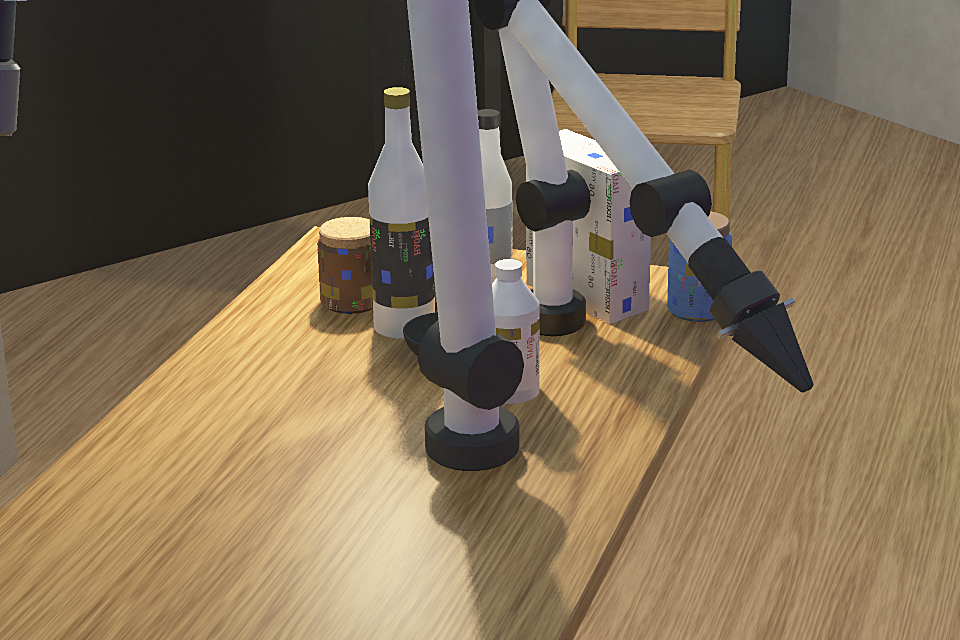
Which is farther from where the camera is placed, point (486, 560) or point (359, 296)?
point (359, 296)

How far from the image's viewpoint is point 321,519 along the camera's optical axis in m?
1.947

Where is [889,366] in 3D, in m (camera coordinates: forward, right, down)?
(4.220, 0.898, 0.102)

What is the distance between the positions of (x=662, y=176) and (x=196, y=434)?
0.585m

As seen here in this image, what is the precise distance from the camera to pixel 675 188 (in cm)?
208.7

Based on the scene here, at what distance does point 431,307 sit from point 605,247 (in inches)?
8.80

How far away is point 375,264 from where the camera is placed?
2314mm

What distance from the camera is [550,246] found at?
2.301 m

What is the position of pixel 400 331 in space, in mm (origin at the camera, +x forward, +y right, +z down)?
(2333, -96, 14)

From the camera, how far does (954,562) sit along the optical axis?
3.485 metres

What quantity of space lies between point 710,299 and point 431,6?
67.8cm

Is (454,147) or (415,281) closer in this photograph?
(454,147)

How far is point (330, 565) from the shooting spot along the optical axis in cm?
186.7

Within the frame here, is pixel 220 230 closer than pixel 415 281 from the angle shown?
No

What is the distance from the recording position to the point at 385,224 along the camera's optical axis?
2279 millimetres

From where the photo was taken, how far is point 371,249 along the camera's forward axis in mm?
2317

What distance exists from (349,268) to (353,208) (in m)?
2.780
